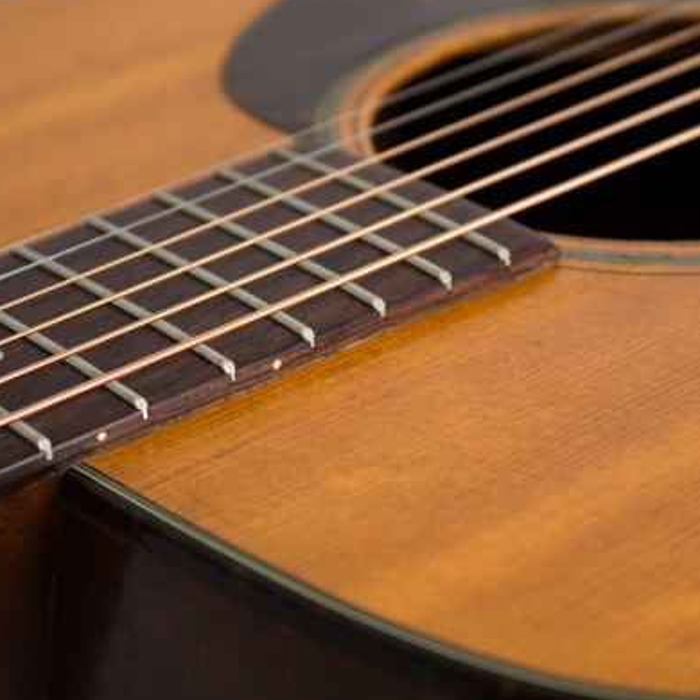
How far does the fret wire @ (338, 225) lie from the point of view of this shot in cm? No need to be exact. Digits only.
32
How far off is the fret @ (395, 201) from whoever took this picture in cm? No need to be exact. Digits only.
32
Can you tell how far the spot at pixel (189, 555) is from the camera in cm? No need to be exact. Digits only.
25
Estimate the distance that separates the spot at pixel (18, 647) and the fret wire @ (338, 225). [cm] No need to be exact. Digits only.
9
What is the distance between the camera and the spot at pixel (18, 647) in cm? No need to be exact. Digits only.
28
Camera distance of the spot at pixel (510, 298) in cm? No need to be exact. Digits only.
31
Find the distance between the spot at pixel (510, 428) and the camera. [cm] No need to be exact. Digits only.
27
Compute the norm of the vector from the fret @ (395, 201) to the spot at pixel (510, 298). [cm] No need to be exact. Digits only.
3
